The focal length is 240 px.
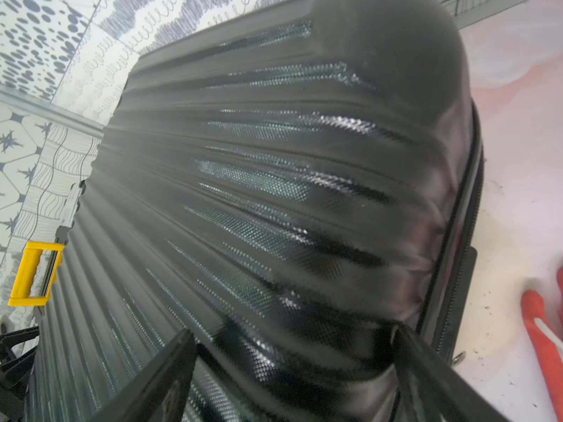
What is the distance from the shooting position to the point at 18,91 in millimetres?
606

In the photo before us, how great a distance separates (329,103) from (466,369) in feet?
0.821

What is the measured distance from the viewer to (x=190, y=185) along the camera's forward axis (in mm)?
127

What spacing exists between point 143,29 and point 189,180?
0.391 meters

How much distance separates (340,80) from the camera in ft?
0.271

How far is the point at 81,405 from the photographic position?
15.7 cm

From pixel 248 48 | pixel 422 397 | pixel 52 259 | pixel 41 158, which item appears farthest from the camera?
pixel 41 158

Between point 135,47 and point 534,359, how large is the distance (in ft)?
2.062

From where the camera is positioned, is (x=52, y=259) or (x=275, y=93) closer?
(x=275, y=93)

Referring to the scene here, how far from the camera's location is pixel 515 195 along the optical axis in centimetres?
20.5

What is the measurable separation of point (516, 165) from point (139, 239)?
316 millimetres

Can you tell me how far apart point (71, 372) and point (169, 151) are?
0.563 feet

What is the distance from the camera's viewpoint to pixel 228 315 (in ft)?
0.297

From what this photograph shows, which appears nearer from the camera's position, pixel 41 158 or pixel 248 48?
pixel 248 48

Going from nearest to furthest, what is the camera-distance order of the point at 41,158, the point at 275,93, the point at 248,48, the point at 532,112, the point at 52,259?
the point at 275,93, the point at 248,48, the point at 532,112, the point at 52,259, the point at 41,158

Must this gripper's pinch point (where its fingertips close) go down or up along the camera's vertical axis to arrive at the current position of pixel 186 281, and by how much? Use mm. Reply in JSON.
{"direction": "up", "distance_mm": 19}

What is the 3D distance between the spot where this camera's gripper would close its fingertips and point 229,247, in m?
0.044

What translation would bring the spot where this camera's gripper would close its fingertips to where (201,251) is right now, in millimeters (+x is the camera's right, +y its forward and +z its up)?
(-41, 14, 33)

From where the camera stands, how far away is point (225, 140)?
4.57 inches

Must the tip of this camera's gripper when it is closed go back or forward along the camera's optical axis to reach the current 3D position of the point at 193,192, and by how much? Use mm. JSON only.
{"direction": "forward", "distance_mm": 28}

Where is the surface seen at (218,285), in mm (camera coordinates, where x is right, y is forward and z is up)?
(-25, 98, -28)

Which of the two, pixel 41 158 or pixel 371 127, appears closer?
pixel 371 127

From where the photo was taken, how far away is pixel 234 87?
122mm

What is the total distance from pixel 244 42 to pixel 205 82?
3.3 cm

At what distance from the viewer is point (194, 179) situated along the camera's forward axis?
12.6 cm

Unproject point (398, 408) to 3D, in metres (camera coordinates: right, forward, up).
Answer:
(0.047, 0.093, -0.073)

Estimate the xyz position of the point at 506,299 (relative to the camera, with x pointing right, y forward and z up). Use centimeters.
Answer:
(19.2, 19.4, -7.0)
